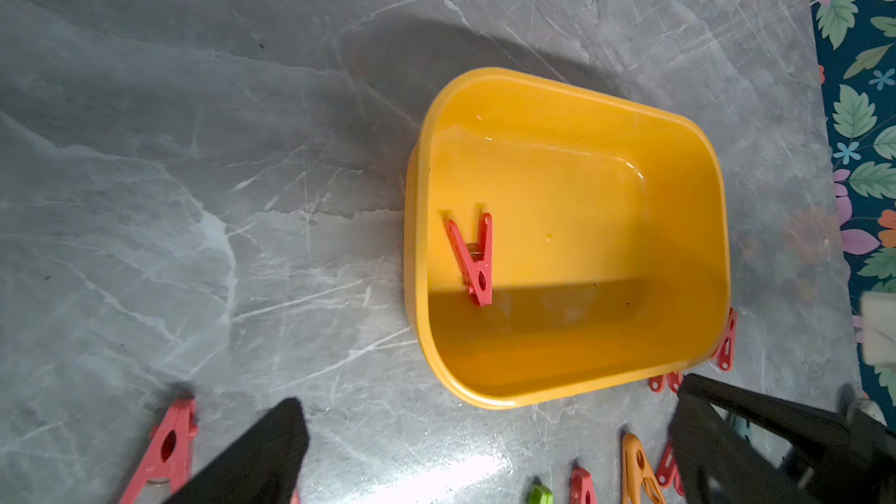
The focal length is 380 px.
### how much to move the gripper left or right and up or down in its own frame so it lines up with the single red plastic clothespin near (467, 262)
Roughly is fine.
Left: 2 centimetres, down: 5 centimetres.

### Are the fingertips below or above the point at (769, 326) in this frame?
Below.

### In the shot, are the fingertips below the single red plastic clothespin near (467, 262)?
Yes.

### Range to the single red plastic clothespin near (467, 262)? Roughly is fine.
24 centimetres.

